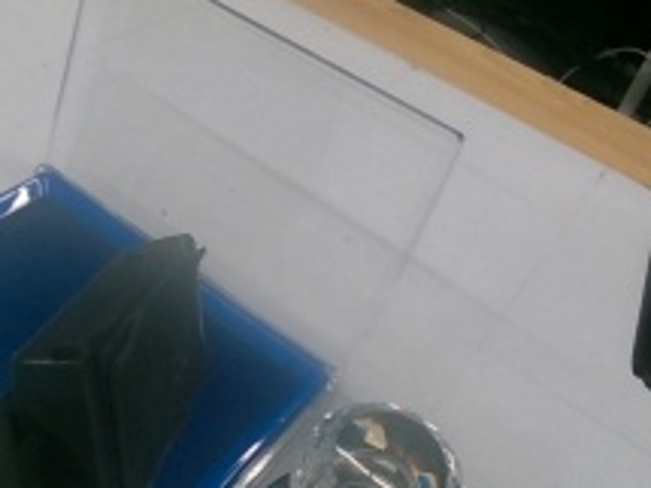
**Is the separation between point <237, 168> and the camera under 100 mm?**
no

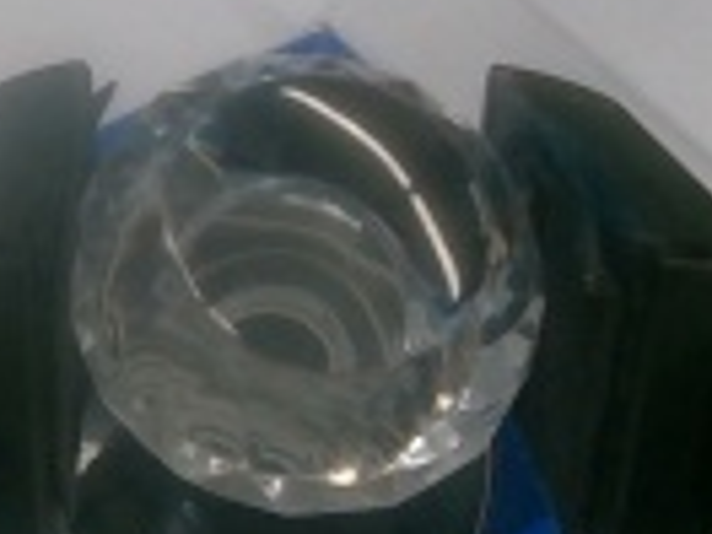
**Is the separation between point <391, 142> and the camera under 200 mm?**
yes

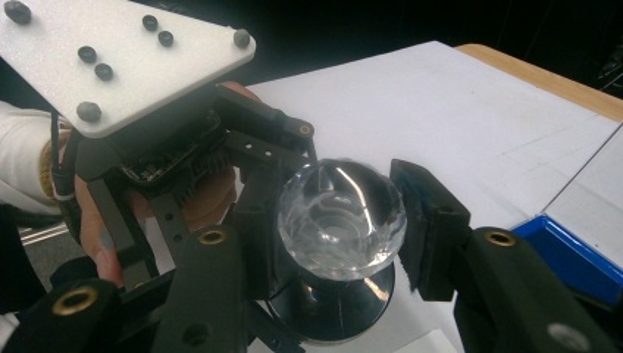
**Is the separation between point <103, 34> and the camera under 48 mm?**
no

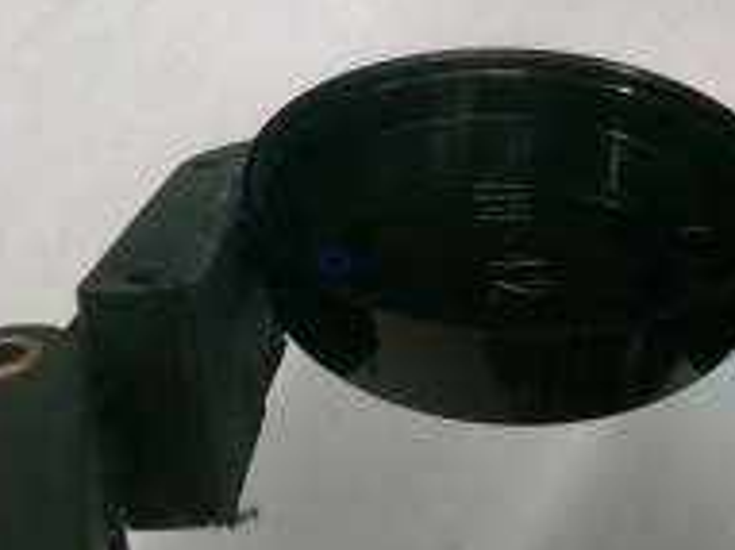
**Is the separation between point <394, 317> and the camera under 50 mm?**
no

